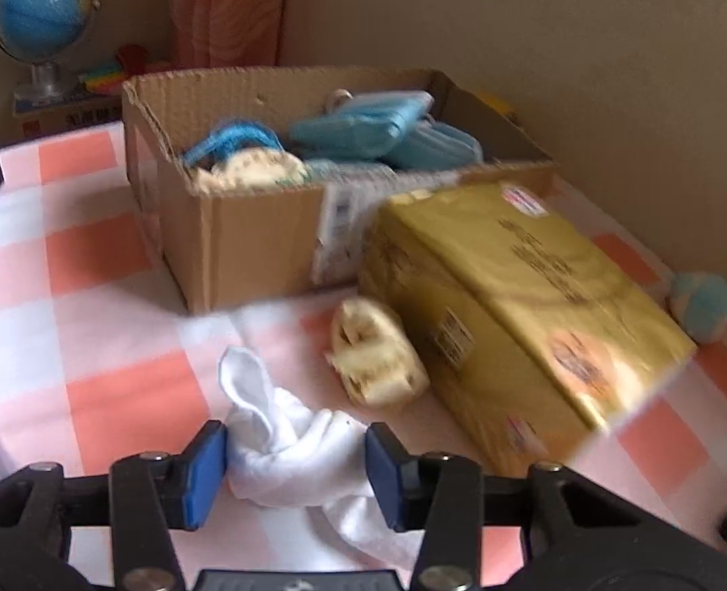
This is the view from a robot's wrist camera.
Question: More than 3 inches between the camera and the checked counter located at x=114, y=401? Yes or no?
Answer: Yes

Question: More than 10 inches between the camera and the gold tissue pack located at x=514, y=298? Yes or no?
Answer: No

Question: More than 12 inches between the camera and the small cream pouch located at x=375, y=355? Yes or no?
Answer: No

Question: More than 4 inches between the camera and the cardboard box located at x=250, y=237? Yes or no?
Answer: Yes

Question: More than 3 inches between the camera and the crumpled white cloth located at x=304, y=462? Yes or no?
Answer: Yes

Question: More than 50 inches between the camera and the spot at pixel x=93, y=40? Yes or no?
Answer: No

